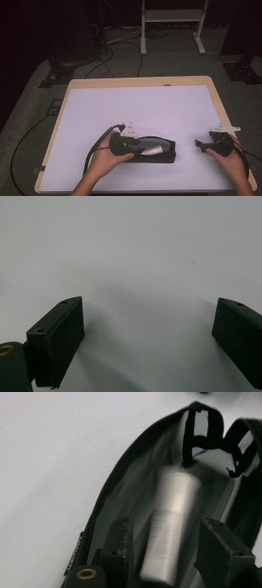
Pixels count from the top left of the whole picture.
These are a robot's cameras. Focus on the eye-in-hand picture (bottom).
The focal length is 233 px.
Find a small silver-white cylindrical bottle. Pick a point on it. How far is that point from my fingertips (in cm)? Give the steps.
Where the fingertips would meet: pixel (167, 533), depth ≈ 11.2 cm
Small silver-white cylindrical bottle: pixel (167, 526), depth ≈ 18.7 cm
Forward = object depth - fingertip depth = 18.7 - 11.2 = 7.5 cm
Right of the fingertips ≈ 0.8 cm
Down from the fingertips ≈ -0.2 cm
Total distance = sqrt(forward^2 + right^2 + down^2) = sqrt(7.5^2 + 0.8^2 + (-0.2)^2) = 7.5 cm
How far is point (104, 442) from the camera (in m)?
0.24
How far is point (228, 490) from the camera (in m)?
0.21
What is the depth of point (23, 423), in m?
0.24
